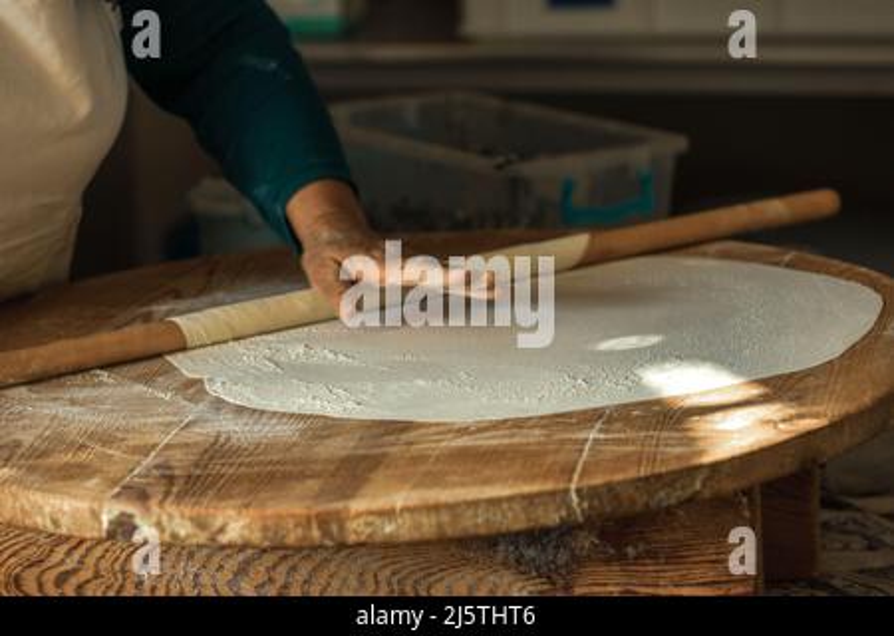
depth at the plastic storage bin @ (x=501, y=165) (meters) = 2.67
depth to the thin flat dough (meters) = 1.69
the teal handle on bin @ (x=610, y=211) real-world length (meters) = 0.11
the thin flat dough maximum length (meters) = 0.53
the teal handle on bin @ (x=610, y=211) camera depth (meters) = 2.71
